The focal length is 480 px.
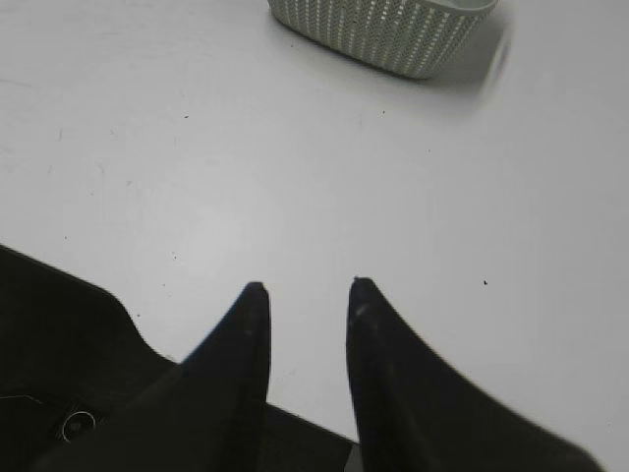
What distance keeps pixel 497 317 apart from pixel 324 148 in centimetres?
18.2

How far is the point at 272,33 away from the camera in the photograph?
441 mm

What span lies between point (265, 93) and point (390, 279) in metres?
0.189

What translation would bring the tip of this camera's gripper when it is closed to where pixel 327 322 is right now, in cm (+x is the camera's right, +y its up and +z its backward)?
(0.9, -4.6, -20.7)

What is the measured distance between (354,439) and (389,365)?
24.4 centimetres

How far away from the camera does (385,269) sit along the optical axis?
0.349 meters

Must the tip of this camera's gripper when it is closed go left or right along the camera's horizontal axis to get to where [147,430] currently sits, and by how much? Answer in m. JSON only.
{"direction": "left", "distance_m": 0.021}

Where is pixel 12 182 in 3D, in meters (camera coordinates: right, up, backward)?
(-0.220, 0.025, -0.352)

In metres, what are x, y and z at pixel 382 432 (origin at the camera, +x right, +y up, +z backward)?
(0.011, -0.036, -0.081)

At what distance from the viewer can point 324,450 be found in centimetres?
29.6

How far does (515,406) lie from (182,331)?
223mm

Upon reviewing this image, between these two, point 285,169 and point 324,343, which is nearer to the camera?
point 324,343

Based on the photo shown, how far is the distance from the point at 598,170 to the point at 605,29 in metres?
0.180

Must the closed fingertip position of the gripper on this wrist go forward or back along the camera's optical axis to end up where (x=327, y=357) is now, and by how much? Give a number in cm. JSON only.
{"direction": "forward", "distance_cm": 19.7}

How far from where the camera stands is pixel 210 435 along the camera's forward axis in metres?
0.062

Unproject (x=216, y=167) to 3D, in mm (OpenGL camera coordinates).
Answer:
(-77, 38, -374)

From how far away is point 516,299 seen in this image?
1.148 feet

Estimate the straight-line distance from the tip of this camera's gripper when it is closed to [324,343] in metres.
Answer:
0.210

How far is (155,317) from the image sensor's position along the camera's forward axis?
1.048 ft

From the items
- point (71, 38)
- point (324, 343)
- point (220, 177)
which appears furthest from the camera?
point (71, 38)

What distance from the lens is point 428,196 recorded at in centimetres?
38.1

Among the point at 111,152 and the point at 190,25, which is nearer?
the point at 111,152

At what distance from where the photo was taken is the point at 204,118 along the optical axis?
1.288ft

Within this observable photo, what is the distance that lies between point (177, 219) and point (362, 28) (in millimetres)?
211

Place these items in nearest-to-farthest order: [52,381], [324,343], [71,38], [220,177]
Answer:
[324,343] → [220,177] → [71,38] → [52,381]

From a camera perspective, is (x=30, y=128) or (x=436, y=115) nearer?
(x=30, y=128)

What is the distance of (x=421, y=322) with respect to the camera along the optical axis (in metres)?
0.335
